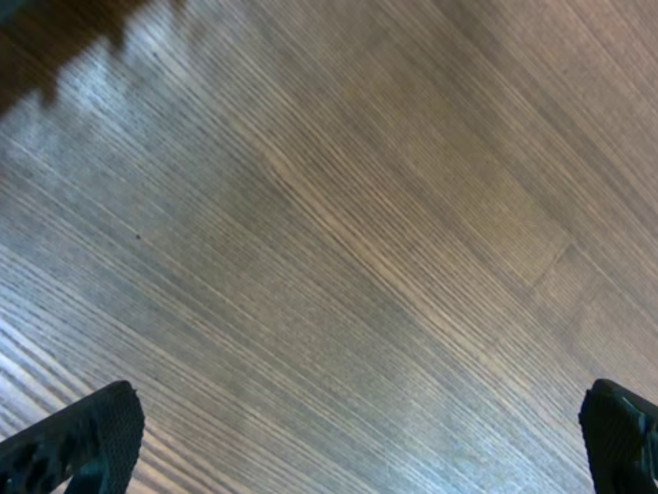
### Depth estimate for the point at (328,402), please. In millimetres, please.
roughly 227 millimetres

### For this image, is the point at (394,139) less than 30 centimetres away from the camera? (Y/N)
Y

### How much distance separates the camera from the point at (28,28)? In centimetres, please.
roughly 19.8 centimetres

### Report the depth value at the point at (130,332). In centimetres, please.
roughly 20.7 centimetres

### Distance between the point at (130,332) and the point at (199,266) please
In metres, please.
roughly 0.041 metres

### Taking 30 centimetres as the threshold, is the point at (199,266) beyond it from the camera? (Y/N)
N

